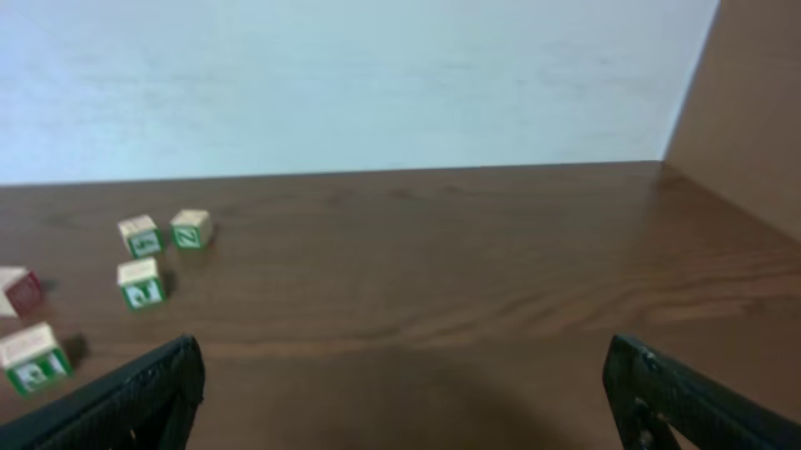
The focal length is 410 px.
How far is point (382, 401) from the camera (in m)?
0.284
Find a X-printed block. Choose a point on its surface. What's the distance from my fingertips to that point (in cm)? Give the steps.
Where the fingertips would meet: at (396, 372), depth ≈ 9.5 cm
X-printed block: at (138, 276), depth ≈ 35.1 cm
Forward = object depth - fingertip depth = 35.1 - 9.5 = 25.6 cm
Right of the fingertips ≈ -22.5 cm
Down from the fingertips ≈ 1.2 cm
Distance = √(forward² + right² + down²) = √(25.6² + (-22.5)² + 1.2²) = 34.1 cm
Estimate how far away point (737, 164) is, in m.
0.581
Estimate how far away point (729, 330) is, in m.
0.352
